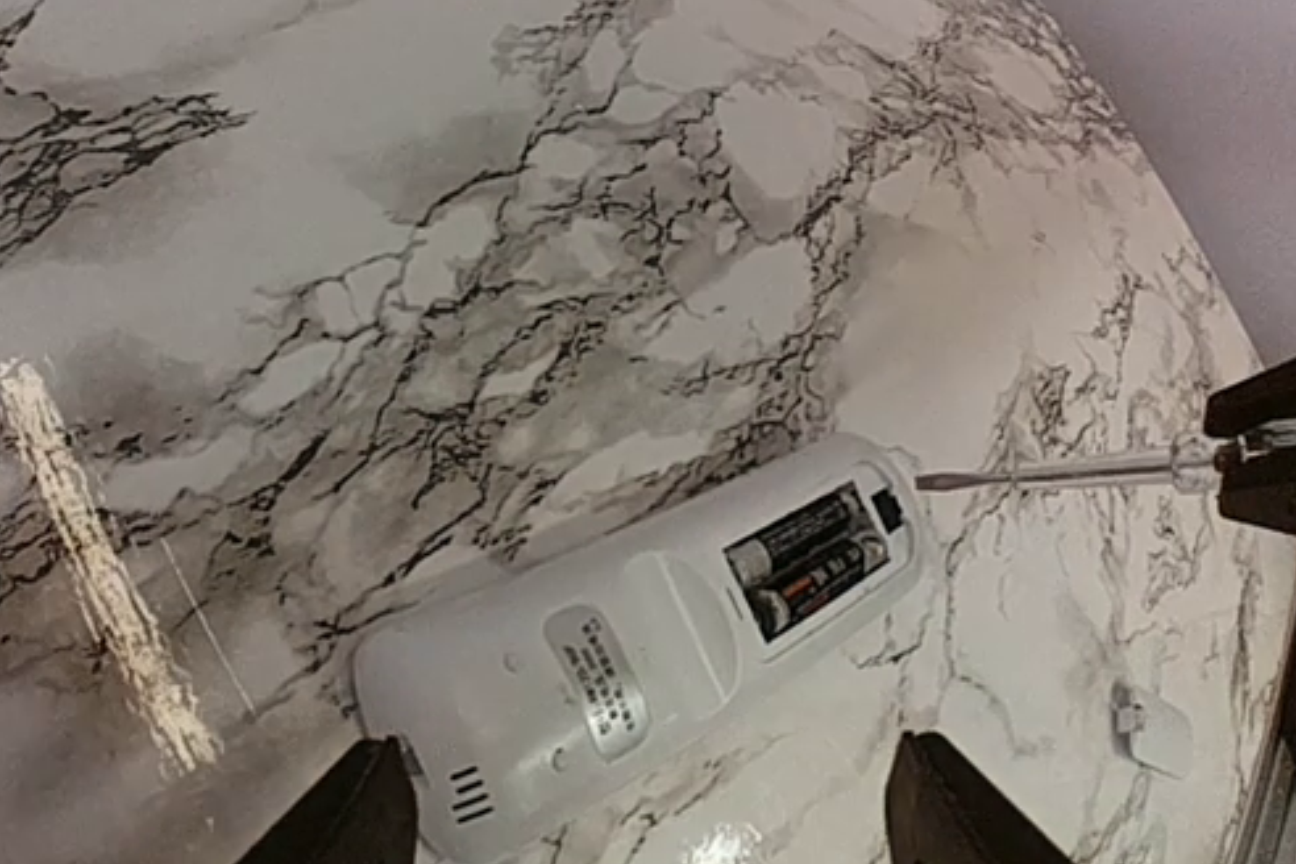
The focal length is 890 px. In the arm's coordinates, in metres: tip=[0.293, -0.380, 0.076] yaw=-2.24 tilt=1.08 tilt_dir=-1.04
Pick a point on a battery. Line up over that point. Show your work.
Battery: pixel (820, 580)
Going straight down, the gripper lands at: (485, 791)
Gap right in the image ≈ 0.074 m
Gap up in the image ≈ 0.045 m
Image right, in the arm's axes = (cos(yaw), sin(yaw)) = (cos(-2.24), sin(-2.24)) = (-0.620, -0.784)
Image up, in the arm's axes = (-sin(yaw), cos(yaw)) = (0.784, -0.620)
Move = gap right × image right + gap up × image up = 0.074 × (-0.620, -0.784) + 0.045 × (0.784, -0.620) = (-0.011, -0.086) m
Goal = tip + move = (0.293, -0.380) + (-0.011, -0.086) = (0.282, -0.466) m
Distance to move = √((-0.011)² + (-0.086)²) = 0.087 m
Lined up before the move (within 0.02 m)? 0.087 ≥ 0.02, so no
